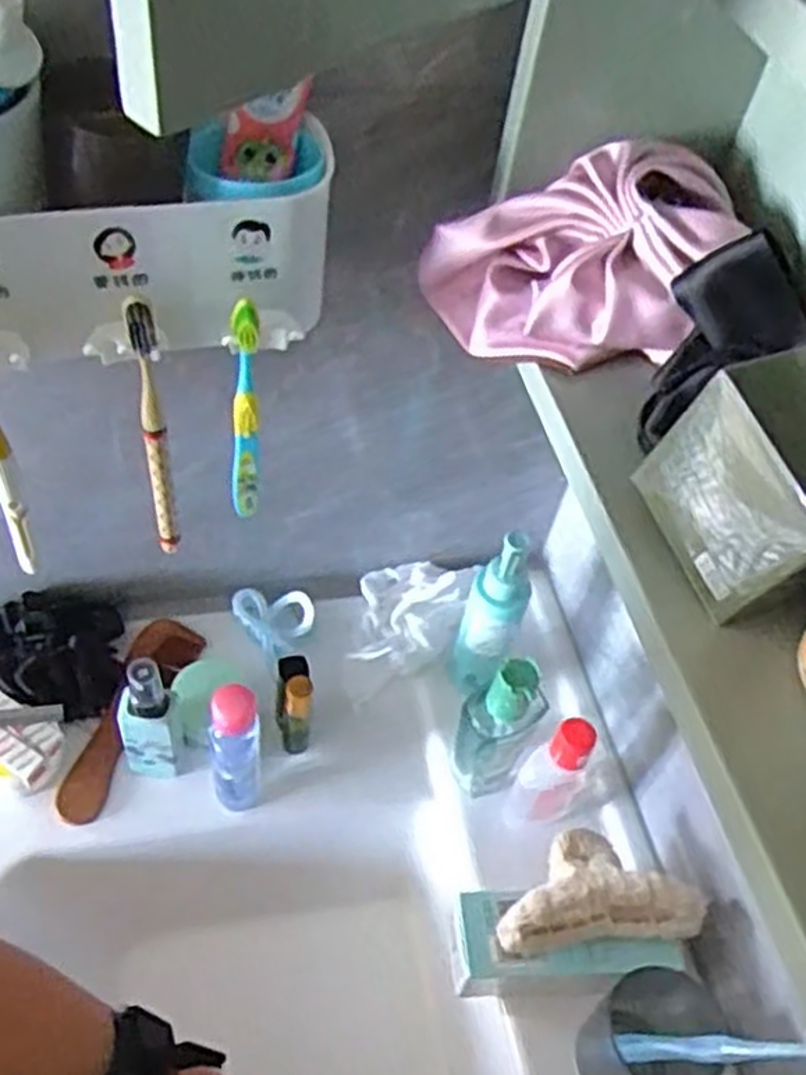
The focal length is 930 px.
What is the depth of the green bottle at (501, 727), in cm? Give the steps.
Edge pixels: (531, 660), (462, 788)
True span parallel to the image plane ~ 9.5 cm
Span in pixels = sqrt((531 - 462)**2 + (788 - 660)**2) = 145 px
Distance from the camera = focal length * true span / span in pixels = 930 * 9.5 / 145 = 60.9 cm
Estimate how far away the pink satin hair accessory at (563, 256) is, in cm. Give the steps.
Edge pixels: (432, 232), (749, 232)
True span parallel to the image plane ~ 14.8 cm
Span in pixels = 749 - 432 = 317 px
Distance from the camera = focal length * true span / span in pixels = 930 * 14.8 / 317 = 43.4 cm
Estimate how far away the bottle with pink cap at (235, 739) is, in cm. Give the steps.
Edge pixels: (235, 683), (235, 812)
True span parallel to the image plane ~ 8.5 cm
Span in pixels = 812 - 683 = 129 px
Distance from the camera = focal length * true span / span in pixels = 930 * 8.5 / 129 = 61.3 cm
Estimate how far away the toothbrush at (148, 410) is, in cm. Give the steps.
Edge pixels: (135, 297), (174, 550)
True span parallel to the image plane ~ 13.2 cm
Span in pixels = sqrt((174 - 135)**2 + (550 - 297)**2) = 256 px
Distance from the camera = focal length * true span / span in pixels = 930 * 13.2 / 256 = 48.0 cm
